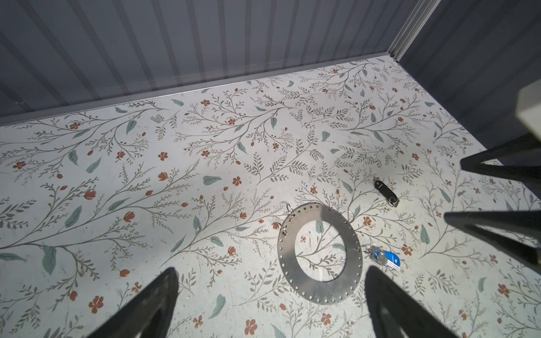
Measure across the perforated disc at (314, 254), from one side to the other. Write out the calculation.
Actual size ≈ 13.7 cm
Edges: (280, 263), (359, 244)
Size in pixels = √((359 − 280)² + (263 − 244)²) = 81 px
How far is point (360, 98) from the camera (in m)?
0.500
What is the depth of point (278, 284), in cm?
27.7
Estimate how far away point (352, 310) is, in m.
0.273
